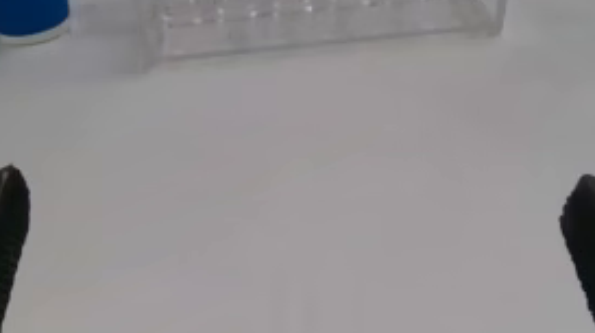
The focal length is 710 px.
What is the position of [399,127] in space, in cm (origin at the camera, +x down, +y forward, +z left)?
(-2.1, 40.4, -5.6)

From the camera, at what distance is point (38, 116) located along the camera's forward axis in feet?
1.42

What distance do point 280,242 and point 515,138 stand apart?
14.6cm

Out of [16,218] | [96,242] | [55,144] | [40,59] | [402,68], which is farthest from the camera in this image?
[40,59]

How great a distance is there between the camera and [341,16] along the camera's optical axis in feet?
1.56

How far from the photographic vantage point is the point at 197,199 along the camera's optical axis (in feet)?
1.19

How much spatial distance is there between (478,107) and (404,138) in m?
0.05

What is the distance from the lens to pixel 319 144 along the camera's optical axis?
1.292 feet

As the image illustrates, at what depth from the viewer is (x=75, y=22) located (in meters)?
0.54

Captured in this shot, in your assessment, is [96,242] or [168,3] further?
[168,3]

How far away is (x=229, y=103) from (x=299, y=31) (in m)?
0.08

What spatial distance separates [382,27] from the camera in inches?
19.07

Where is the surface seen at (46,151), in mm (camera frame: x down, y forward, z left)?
(-9, 402, 147)

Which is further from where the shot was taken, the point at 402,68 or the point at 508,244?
the point at 402,68

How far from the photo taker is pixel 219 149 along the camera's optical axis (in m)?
0.40

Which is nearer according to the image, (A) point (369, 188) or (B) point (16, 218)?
(B) point (16, 218)

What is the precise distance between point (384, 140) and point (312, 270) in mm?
107

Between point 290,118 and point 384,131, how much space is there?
5.5 centimetres

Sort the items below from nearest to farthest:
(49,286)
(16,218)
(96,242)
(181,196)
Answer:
(16,218), (49,286), (96,242), (181,196)

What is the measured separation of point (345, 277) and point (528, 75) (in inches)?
7.88

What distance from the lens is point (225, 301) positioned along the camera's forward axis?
0.30 meters

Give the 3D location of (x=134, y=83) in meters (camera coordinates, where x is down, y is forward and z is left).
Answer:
(-0.054, 0.460, 0.108)

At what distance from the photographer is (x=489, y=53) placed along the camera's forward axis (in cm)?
46.4
